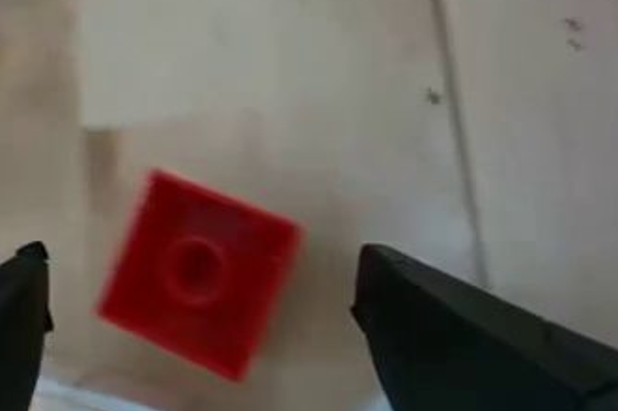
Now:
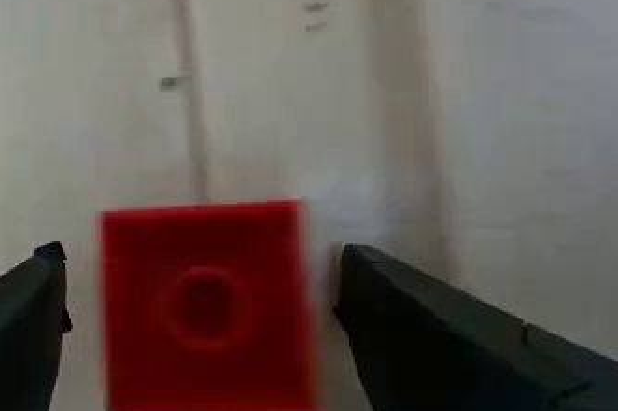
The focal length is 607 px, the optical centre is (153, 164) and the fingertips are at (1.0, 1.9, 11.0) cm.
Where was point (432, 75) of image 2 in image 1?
out of view
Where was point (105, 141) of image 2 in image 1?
[373, 149]
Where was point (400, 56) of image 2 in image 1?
out of view
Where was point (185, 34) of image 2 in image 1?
[447, 56]
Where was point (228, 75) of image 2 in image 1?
[490, 90]
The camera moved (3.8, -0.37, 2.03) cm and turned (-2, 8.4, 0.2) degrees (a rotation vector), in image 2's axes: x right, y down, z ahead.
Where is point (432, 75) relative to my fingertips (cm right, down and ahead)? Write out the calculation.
Match in image 1: out of view, so can't triangulate
Estimated depth: about 11.3 cm
Right of the camera = (x - centre x) * depth / focal length = (432 - 153) * 11.3 / 607 = 5.2 cm
Down from the camera = (y - centre y) * depth / focal length = (75 - 164) * 11.3 / 607 = -1.7 cm
From the fingertips = (right, down, depth) - fingertips = (5.2, -1.7, 11.3) - (1.0, 1.9, 11.0) = (4.2, -3.6, 0.3) cm
Between the fingers? no
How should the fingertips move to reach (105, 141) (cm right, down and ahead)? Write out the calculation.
Match in image 1: (373, 149)
Lens distortion: small
With the camera's turn undone = (373, 149) rotated by (2, -8.4, -0.2) degrees = (277, 128)
Disparity in x = 277 - 105 = 172 px
Pixels from centre = 277 - 153 = 124 px
Depth = (focal length * move right - pixels from centre * move ahead) / disparity = (607 * 3.8 - 124 * 2.03) / 172 = (2306.6 - 251.72) / 172 = 2054.88 / 172 = 11.9 cm
Right of the camera = (x - centre x) * depth / focal length = (105 - 153) * 11.9 / 607 = -0.9 cm
Down from the camera = (y - centre y) * depth / focal length = (141 - 164) * 11.9 / 607 = -0.5 cm
From the fingertips = (right, down, depth) - fingertips = (-0.9, -0.5, 11.9) - (1.0, 1.9, 11.0) = (-1.9, -2.4, 0.9) cm
Between the fingers? no
